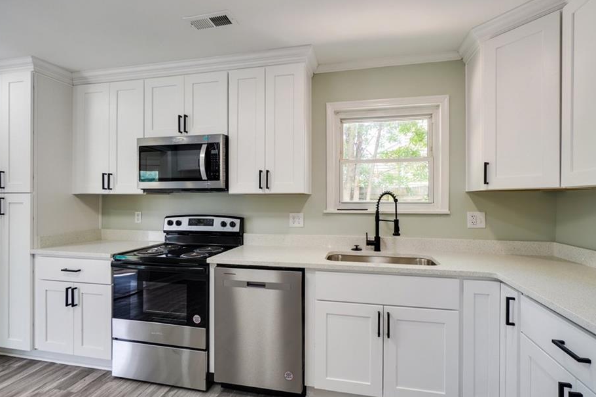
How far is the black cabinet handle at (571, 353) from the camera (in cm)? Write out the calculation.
Endpoints: (552, 339), (589, 364)
Real size ≈ 15.9 cm
Size in the image = √((589 - 552)² + (364 - 339)²) = 45 px
Focal length ≈ 280 px
Distance from the camera = focal length · real size / size in the image = 280 · 15.9 / 45 = 98.9 cm
